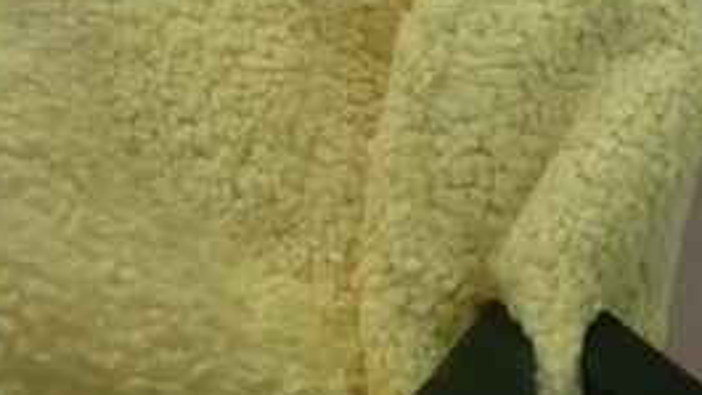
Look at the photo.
Depth comparison of point 501,377 and point 679,216: the farther is point 679,216.
The range from the camera to point 544,176 is 11.0cm.
The image puts point 231,96 at a depth of 11.0cm.
